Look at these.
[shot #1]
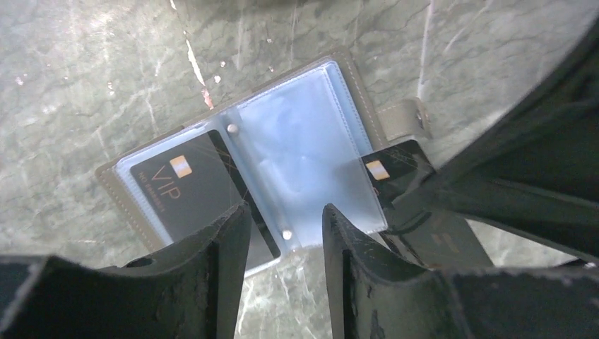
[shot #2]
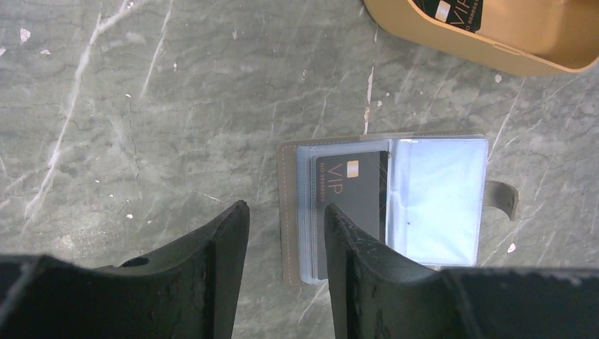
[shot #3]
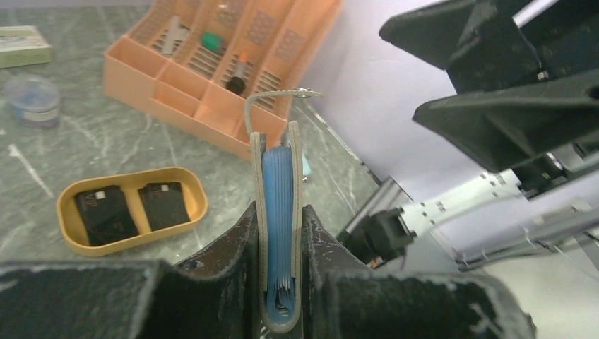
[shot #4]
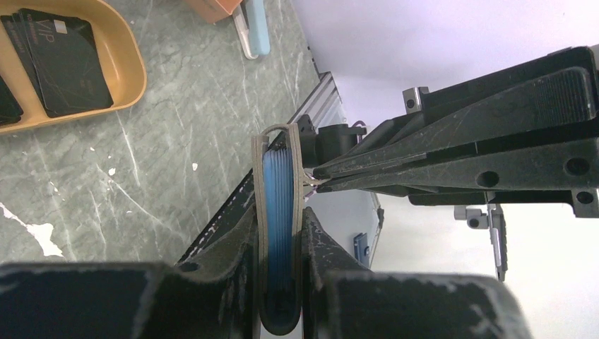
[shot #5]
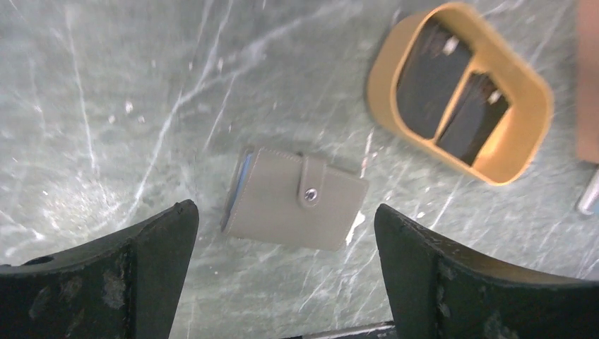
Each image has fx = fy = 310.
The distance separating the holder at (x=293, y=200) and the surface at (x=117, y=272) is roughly 16.5 cm.
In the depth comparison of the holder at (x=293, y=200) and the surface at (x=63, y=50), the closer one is the surface at (x=63, y=50).
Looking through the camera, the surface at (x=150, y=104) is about 20.5 cm away.
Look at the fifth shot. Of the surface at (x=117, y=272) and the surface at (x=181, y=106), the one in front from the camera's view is the surface at (x=117, y=272).
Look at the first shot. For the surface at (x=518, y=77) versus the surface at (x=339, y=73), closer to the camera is the surface at (x=339, y=73).
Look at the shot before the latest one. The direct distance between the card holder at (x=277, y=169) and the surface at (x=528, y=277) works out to 117.6 cm.
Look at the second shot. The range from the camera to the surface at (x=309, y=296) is 22.6 cm.
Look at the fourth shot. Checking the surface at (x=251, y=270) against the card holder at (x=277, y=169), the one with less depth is the surface at (x=251, y=270).
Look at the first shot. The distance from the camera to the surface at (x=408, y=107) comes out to 18.4 cm.
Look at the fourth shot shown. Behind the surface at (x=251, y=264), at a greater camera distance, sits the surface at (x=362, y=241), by 78.9 cm.
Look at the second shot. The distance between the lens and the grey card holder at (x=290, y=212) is 20.7 cm.
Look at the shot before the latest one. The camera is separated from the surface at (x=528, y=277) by 96.0 cm.
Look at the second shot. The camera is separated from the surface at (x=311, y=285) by 22.5 cm.
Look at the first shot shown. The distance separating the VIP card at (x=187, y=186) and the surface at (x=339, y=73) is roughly 10.3 cm.
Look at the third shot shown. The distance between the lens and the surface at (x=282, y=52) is 78.1 cm.
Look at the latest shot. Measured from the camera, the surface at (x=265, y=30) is 21.8 cm away.
